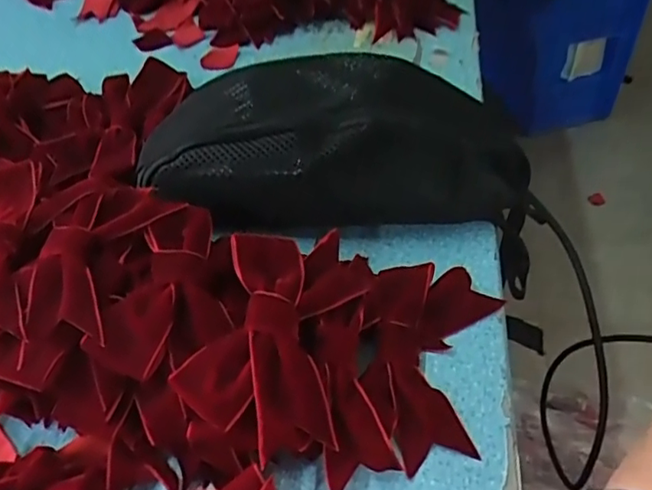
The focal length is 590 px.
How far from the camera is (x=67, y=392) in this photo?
0.31 metres

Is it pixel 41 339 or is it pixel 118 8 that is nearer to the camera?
pixel 41 339

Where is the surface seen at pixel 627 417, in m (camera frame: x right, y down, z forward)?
(0.495, 0.283, 0.961)

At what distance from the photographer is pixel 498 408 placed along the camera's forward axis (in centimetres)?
33.7

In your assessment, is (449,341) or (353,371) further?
(449,341)

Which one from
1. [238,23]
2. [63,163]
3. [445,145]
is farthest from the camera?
[238,23]

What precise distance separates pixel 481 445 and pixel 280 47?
0.42 meters

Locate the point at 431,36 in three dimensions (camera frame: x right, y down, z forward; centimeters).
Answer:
(9.8, -19.3, 54.4)

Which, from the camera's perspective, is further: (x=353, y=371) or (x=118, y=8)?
(x=118, y=8)

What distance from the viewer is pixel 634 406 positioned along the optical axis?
0.95m

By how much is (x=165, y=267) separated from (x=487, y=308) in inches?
7.86

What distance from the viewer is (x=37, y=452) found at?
0.32 metres

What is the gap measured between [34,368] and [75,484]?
6.4cm

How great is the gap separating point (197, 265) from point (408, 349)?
0.437 ft

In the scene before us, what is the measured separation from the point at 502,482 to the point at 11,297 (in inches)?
10.94

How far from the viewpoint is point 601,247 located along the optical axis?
109.2 centimetres

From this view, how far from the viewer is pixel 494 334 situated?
1.201 ft

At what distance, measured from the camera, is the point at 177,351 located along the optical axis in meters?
0.30

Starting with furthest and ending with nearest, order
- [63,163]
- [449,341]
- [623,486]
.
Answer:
[63,163] > [449,341] > [623,486]

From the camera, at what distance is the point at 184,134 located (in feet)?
1.32

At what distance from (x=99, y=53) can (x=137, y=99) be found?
6.48 inches

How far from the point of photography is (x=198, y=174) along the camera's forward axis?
0.40 m

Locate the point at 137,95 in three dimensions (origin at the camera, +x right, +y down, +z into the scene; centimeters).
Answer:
(-16.0, -12.7, 49.7)
